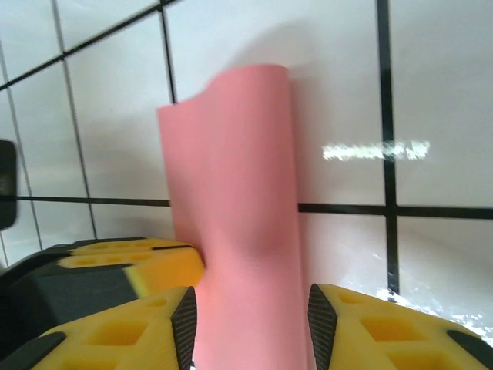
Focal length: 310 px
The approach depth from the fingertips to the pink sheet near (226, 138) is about 4.7 cm.
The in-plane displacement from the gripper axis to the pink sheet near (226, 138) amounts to 1.0 cm to the left and 3.7 cm up.
